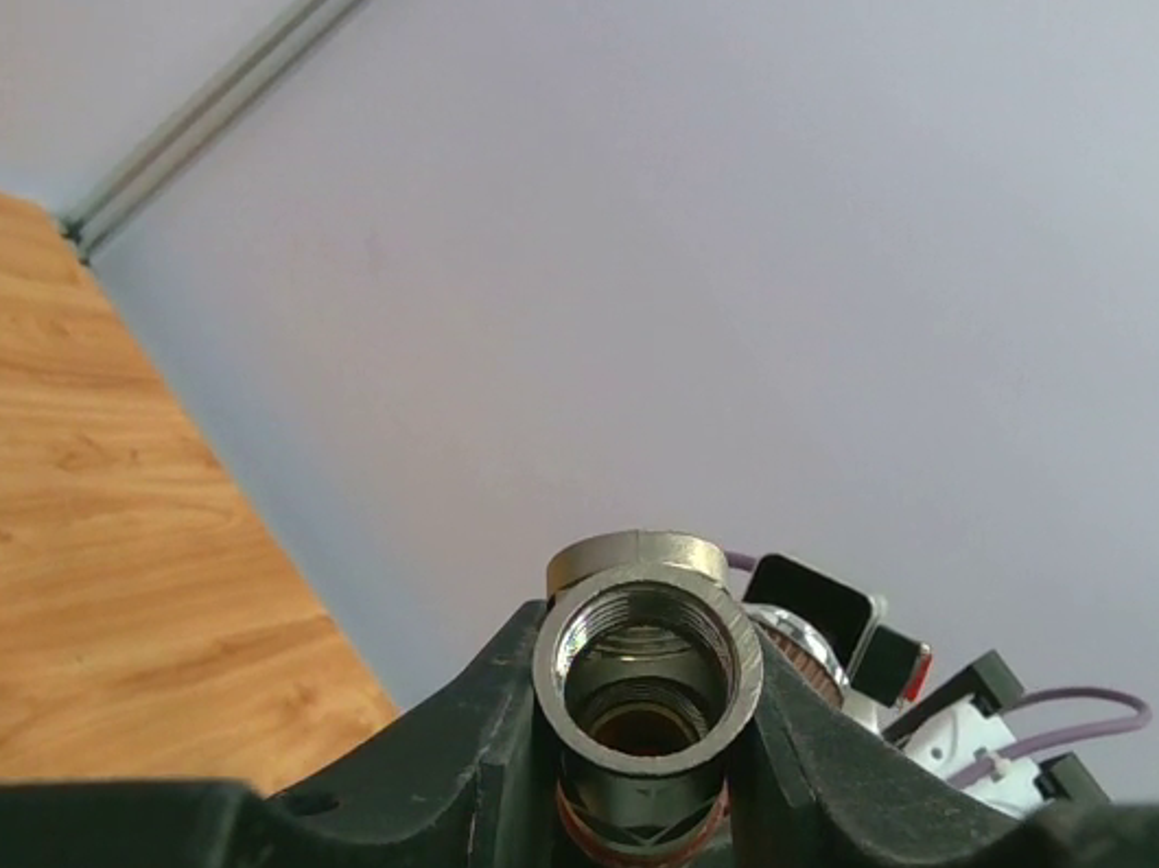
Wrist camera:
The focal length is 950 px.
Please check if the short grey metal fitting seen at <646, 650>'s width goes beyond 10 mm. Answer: Yes
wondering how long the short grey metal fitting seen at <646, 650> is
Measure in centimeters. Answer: 4.2
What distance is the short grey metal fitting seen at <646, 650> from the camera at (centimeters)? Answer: 12.2
